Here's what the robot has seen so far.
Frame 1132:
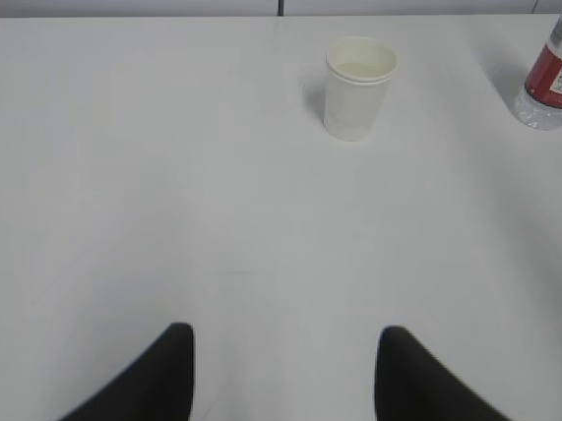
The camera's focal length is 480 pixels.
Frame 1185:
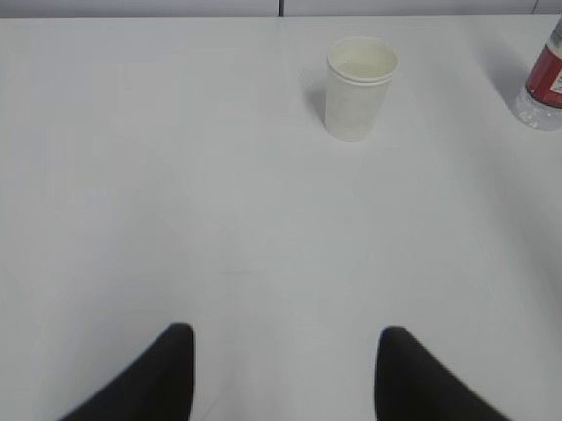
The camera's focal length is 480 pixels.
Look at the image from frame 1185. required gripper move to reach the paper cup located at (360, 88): right 70 millimetres, up 25 millimetres, forward 369 millimetres
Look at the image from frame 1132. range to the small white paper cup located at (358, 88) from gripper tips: 376 millimetres
